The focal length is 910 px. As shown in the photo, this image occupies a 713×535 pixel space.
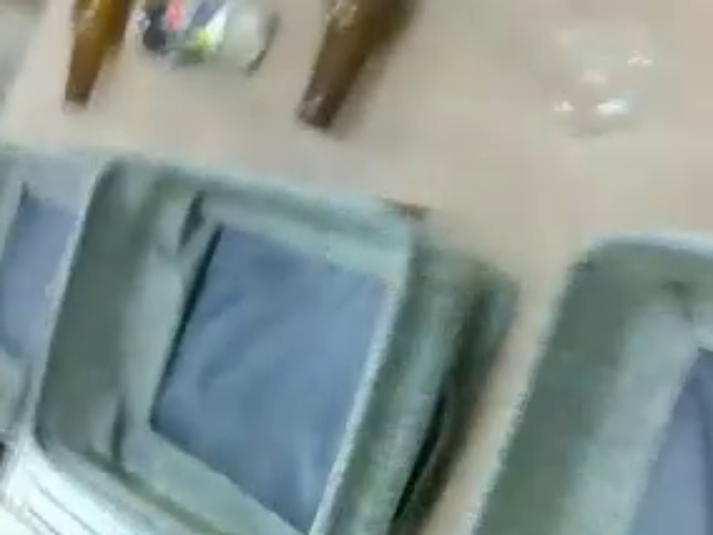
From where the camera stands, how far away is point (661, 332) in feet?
1.391

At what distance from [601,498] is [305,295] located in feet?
0.833

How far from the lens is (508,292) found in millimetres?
508

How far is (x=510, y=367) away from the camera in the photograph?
0.493 m

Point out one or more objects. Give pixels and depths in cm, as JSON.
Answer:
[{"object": "Can basket", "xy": [588, 440], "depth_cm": 42.6}]

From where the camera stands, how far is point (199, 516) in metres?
0.569

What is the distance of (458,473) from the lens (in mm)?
492

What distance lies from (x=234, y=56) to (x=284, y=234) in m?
0.194

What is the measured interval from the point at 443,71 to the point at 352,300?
164mm

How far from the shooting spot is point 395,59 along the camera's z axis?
625 mm

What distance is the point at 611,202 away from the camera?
19.10 inches

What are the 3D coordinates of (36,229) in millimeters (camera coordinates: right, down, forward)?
(-317, -42, 866)

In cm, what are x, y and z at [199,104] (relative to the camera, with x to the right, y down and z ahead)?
(-13.1, -14.0, 75.8)

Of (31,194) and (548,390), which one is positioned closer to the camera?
(548,390)

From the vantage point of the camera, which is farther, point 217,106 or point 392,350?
point 217,106

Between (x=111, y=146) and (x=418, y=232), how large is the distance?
48.2 centimetres

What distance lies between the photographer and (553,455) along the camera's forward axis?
421mm
